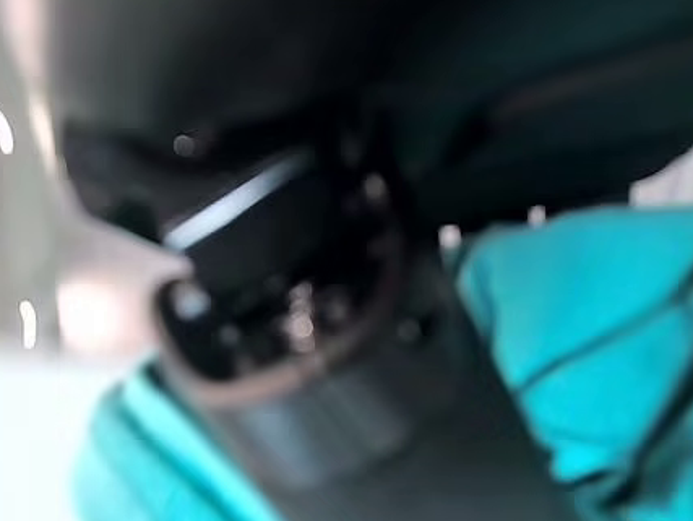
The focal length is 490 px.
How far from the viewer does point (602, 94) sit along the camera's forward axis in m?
0.062

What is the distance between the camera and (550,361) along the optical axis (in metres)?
0.085

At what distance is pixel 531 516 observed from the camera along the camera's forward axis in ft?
0.202

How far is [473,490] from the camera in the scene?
61mm

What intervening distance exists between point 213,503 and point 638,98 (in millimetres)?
91

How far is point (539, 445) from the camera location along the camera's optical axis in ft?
0.234

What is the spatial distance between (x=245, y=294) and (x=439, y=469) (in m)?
0.034

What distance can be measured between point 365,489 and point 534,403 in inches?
1.57

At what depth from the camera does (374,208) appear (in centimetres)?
6.2

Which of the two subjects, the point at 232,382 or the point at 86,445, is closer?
the point at 232,382

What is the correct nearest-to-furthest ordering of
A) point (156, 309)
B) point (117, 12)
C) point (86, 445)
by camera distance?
1. point (117, 12)
2. point (156, 309)
3. point (86, 445)

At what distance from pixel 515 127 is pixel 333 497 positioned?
0.055 metres

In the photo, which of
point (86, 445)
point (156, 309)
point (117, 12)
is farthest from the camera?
point (86, 445)

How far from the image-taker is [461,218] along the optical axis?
0.304 feet

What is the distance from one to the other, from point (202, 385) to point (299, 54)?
0.040 m

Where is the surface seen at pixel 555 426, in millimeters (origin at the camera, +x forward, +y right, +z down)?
(83, 37, 30)

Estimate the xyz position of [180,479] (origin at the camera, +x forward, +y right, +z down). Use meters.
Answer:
(0.086, -0.030, 0.040)

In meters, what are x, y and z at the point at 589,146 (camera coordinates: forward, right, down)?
(0.073, 0.035, -0.016)

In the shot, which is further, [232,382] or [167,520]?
[167,520]

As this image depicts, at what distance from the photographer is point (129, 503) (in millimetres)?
86

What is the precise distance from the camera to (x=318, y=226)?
6.2cm
